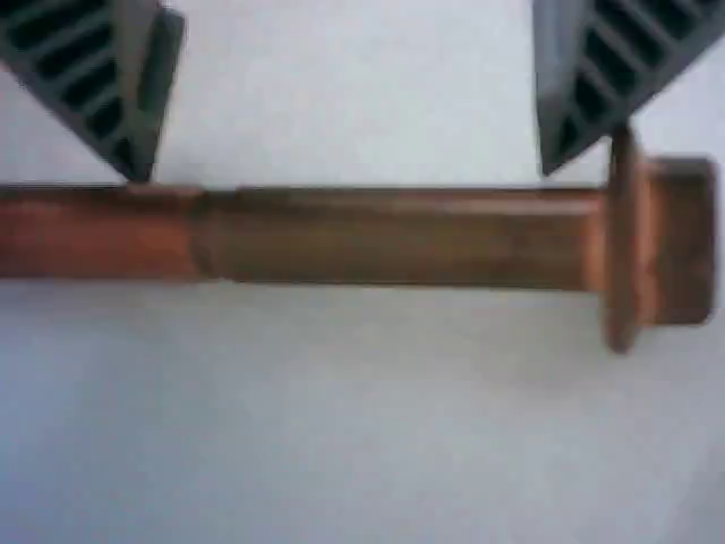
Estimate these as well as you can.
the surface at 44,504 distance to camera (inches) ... 5.9
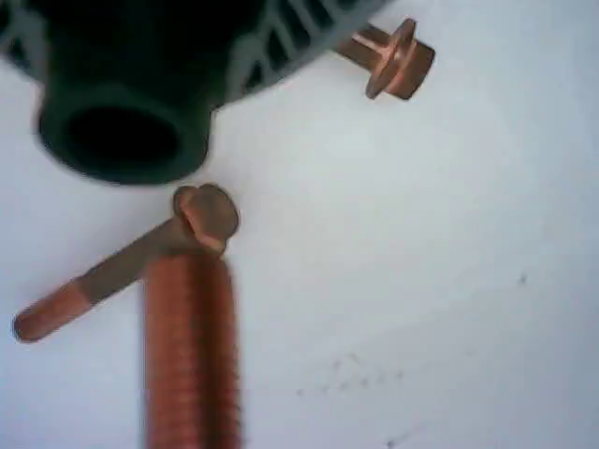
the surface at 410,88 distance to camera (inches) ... 4.0
